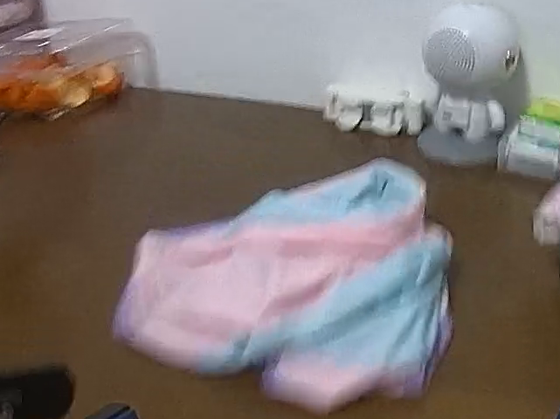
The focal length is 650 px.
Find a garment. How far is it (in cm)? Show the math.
Pixel: (322, 287)
Edges: (145, 351), (448, 261)
Size in pixels = sqrt((448 - 145)**2 + (351 - 261)**2) = 316 px
Real size ~ 17.8 cm
Depth = focal length * real size / size in pixels = 650 * 17.8 / 316 = 36.6 cm
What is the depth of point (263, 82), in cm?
69.9
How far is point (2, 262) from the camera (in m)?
0.44
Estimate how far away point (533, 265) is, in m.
0.41
